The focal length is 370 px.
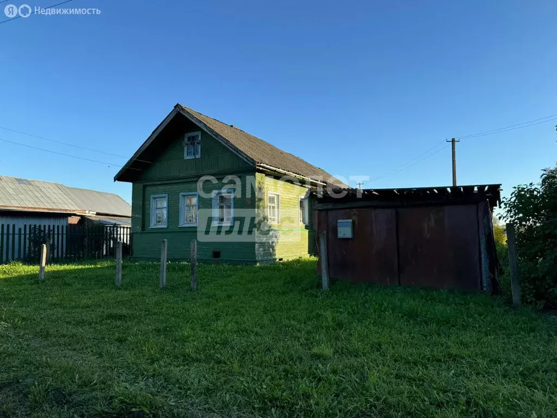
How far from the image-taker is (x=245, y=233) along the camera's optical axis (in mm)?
14492

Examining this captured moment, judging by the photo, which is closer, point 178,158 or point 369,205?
point 369,205

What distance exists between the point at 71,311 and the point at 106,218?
24511 millimetres

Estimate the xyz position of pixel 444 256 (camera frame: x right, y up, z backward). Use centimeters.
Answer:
(358, -103, -791)

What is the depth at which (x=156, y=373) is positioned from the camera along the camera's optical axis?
392 cm

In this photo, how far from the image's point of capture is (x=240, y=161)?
1457 centimetres

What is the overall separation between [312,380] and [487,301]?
4.57 metres

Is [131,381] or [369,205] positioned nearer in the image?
[131,381]

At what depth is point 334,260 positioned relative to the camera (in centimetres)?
902

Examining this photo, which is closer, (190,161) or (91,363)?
(91,363)

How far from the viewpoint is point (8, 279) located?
36.0 feet

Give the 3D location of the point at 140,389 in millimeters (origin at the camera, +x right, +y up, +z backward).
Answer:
(-1333, -1743, -3535)

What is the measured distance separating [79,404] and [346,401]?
243 cm

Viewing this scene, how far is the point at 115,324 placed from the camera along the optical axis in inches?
233

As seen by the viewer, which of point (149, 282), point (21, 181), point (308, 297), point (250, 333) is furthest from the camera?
point (21, 181)

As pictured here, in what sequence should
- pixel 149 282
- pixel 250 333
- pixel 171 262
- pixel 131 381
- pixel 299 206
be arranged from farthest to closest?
pixel 299 206 → pixel 171 262 → pixel 149 282 → pixel 250 333 → pixel 131 381

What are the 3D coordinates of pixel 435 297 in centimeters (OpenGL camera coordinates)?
(306, -172, -713)

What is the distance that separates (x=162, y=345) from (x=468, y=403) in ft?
11.7

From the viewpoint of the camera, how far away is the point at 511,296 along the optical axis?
687cm

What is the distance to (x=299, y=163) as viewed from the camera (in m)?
21.8

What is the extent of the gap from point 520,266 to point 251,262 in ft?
30.3

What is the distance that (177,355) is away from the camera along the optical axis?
14.6 ft

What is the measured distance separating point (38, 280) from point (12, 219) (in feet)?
34.6
